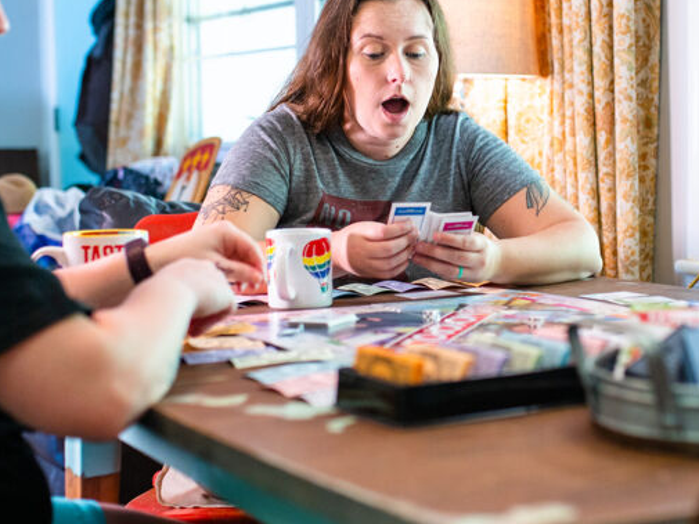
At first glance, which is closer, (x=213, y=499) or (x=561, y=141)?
(x=213, y=499)

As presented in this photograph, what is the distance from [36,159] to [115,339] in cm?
693

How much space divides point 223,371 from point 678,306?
1.99ft

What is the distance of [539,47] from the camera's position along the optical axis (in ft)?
10.3

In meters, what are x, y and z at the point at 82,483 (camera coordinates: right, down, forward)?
(-0.31, 0.26, 1.41)

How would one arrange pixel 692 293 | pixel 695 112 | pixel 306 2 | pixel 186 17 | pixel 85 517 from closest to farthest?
pixel 85 517, pixel 692 293, pixel 695 112, pixel 306 2, pixel 186 17

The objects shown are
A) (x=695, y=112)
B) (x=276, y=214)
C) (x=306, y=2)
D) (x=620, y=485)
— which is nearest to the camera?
(x=620, y=485)

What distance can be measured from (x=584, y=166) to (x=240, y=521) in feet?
5.15

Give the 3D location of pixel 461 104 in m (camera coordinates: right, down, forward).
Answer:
(0.34, -0.47, 3.46)

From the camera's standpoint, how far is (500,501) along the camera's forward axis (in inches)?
28.4

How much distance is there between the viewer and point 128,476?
250 cm

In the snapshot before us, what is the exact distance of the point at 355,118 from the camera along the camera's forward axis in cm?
215

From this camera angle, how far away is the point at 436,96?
7.53 ft

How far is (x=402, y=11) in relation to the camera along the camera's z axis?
2.14 meters

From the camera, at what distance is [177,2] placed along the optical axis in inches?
226

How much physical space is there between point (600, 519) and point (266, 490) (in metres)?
0.27

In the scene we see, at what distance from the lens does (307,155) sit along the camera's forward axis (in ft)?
6.89

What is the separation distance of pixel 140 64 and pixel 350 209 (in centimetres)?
402

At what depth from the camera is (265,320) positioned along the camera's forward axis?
4.76 feet

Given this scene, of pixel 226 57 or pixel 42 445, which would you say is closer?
pixel 42 445

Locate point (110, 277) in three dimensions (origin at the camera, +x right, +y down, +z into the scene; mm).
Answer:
(-271, 16, 1356)

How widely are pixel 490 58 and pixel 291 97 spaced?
886 mm

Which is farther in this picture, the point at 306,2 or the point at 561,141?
the point at 306,2
